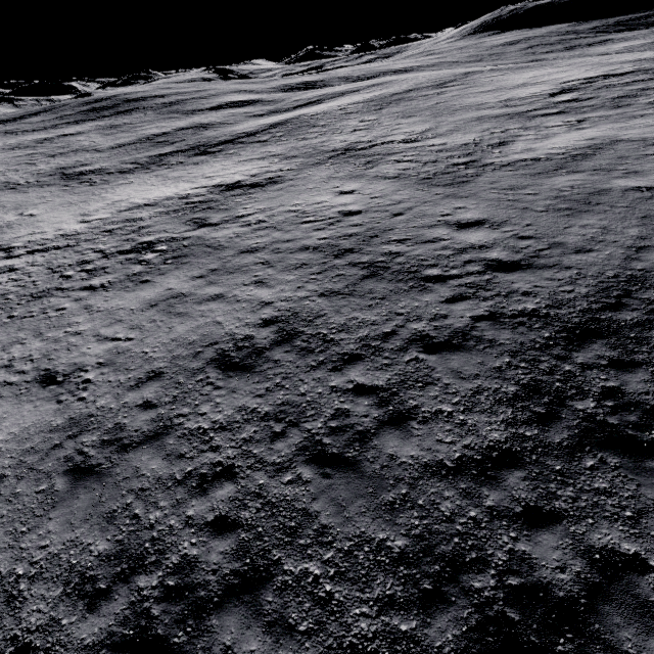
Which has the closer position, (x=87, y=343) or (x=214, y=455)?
(x=214, y=455)

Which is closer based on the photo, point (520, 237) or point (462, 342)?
point (462, 342)

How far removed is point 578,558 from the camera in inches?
207

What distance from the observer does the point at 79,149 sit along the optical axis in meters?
46.2

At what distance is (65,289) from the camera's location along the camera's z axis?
1505 cm

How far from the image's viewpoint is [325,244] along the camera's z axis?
1402 centimetres

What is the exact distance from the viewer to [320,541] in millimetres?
6016

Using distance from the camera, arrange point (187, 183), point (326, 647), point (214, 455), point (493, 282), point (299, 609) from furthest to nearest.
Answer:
point (187, 183), point (493, 282), point (214, 455), point (299, 609), point (326, 647)

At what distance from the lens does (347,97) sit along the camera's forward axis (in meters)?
46.7

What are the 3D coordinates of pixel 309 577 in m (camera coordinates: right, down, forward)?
(-0.31, 4.34, 5.66)

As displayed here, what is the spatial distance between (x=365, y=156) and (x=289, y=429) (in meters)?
21.0

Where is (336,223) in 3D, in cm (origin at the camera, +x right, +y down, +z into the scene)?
(46, -489, 1541)

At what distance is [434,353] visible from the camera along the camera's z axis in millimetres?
8594

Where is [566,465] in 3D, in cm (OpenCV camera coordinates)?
(453, 262, 618)

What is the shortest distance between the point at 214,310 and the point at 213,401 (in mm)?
4126

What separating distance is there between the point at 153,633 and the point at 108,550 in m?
1.86

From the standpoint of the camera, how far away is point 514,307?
9.19 meters

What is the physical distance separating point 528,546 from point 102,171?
45804 mm

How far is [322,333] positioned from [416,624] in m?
6.68

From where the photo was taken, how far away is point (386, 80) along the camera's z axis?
5581cm

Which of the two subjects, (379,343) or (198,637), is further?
(379,343)

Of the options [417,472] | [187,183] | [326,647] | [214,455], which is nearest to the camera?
[326,647]

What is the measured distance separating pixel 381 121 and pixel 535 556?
33.5 m
